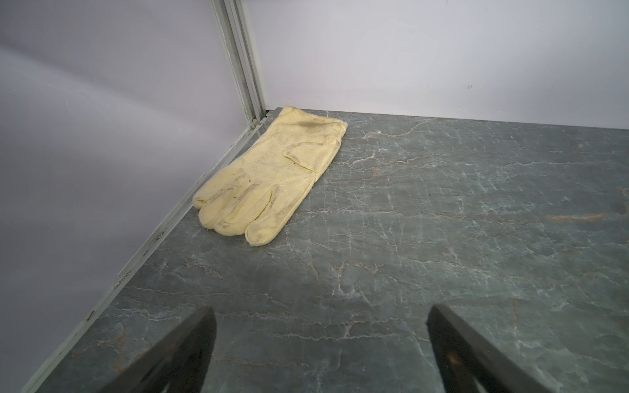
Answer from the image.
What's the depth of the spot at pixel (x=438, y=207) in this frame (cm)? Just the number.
25.1
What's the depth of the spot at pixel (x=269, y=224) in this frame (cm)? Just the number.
23.7
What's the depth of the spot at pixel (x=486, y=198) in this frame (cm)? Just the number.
25.4
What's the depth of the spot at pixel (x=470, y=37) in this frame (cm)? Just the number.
32.5
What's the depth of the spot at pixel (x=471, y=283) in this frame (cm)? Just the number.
19.2
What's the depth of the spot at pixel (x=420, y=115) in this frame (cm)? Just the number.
40.1
